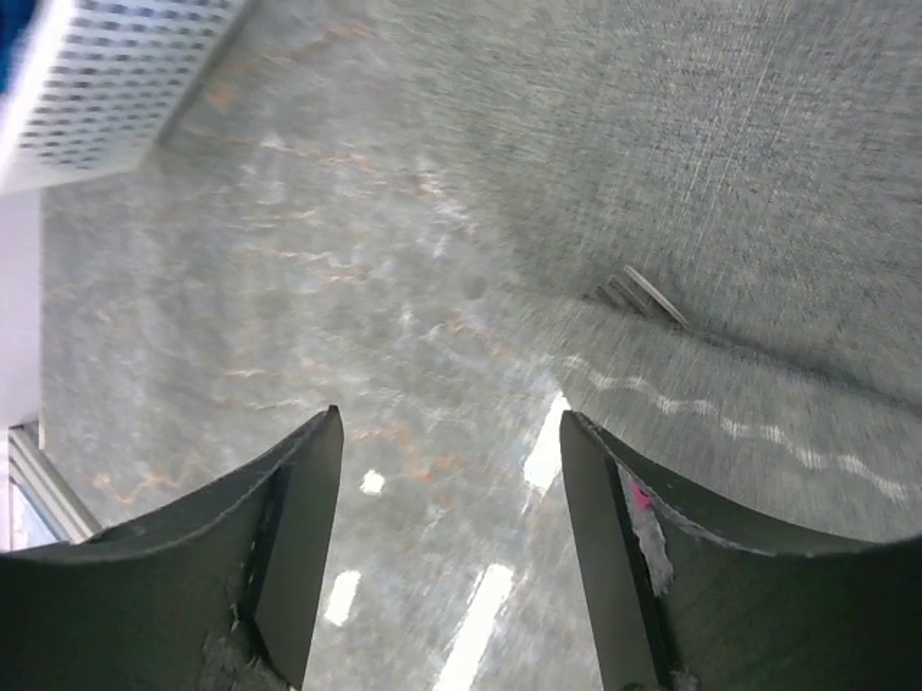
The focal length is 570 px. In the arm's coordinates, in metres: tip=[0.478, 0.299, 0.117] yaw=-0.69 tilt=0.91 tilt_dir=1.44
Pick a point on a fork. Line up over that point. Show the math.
Fork: pixel (659, 297)
Where the gripper would land: (589, 371)
Offset right in the image ≈ 0.026 m
Offset up in the image ≈ 0.031 m
Image right, in the arm's axes = (cos(yaw), sin(yaw)) = (cos(-0.69), sin(-0.69)) = (0.771, -0.637)
Image up, in the arm's axes = (-sin(yaw), cos(yaw)) = (0.637, 0.771)
Move = offset right · image right + offset up · image up = 0.026 · (0.771, -0.637) + 0.031 · (0.637, 0.771) = (0.040, 0.007) m
Target = tip + move = (0.478, 0.299) + (0.040, 0.007) = (0.518, 0.306) m
Distance to move = √(0.040² + 0.007²) = 0.041 m
Already lined up (within 0.02 m)? 0.041 ≥ 0.02, so no
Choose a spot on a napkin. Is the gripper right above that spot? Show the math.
Napkin: pixel (721, 159)
Where the gripper would land: (589, 371)
Offset right in the image ≈ 0.046 m
Offset up in the image ≈ 0.078 m
Image right, in the arm's axes = (cos(yaw), sin(yaw)) = (cos(-0.69), sin(-0.69)) = (0.771, -0.637)
Image up, in the arm's axes = (-sin(yaw), cos(yaw)) = (0.637, 0.771)
Move = offset right · image right + offset up · image up = 0.046 · (0.771, -0.637) + 0.078 · (0.637, 0.771) = (0.085, 0.031) m
Target = tip + move = (0.478, 0.299) + (0.085, 0.031) = (0.563, 0.330) m
Distance to move = √(0.085² + 0.031²) = 0.090 m
Lined up (within 0.02 m)? 0.090 ≥ 0.02, so no
